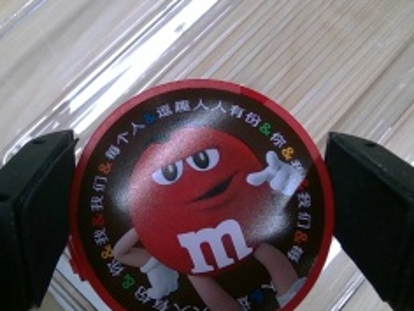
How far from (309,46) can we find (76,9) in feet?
0.480

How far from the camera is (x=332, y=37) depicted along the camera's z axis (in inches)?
9.55

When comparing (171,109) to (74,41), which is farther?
(74,41)

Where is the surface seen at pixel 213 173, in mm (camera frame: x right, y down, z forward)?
(1, 4, 84)

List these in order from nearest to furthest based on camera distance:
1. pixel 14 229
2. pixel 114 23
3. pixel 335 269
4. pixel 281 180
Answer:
pixel 14 229, pixel 281 180, pixel 335 269, pixel 114 23

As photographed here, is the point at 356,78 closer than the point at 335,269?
No

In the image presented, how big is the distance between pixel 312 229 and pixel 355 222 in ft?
0.036

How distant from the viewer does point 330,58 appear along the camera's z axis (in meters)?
0.239

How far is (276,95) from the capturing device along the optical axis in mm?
231

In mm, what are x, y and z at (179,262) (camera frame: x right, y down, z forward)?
(-6, 23, 81)

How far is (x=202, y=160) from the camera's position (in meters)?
0.085

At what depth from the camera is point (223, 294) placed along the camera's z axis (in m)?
0.081

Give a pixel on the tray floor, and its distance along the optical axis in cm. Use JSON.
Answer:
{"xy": [330, 44], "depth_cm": 24.1}

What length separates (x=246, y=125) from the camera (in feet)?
0.285

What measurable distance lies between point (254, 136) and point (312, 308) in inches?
6.05

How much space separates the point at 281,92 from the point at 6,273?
194 millimetres

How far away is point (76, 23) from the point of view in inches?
9.05

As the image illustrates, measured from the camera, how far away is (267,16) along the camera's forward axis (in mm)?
242

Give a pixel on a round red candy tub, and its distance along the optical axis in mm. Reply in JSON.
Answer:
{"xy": [202, 218], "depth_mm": 83}
